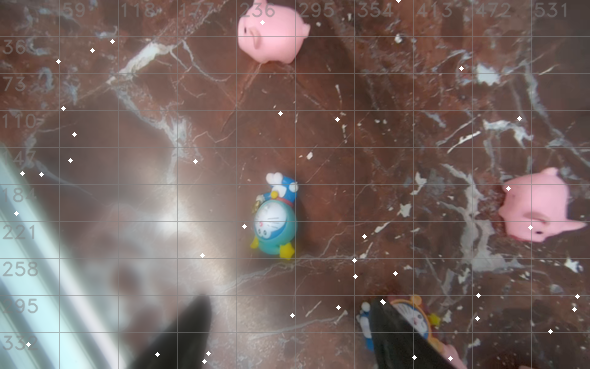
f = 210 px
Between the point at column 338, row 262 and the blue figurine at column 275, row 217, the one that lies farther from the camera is the point at column 338, row 262.
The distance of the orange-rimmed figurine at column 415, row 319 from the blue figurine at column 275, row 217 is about 10.8 cm.
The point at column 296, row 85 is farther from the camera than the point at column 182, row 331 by 8.9 cm.
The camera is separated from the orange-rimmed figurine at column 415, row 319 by 13.3 cm.
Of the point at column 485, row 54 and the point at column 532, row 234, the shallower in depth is the point at column 532, row 234.
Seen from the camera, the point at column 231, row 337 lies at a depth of 14.9 cm.
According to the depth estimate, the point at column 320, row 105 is 16.1 cm from the camera.
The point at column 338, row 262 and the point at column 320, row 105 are 11.3 cm apart.
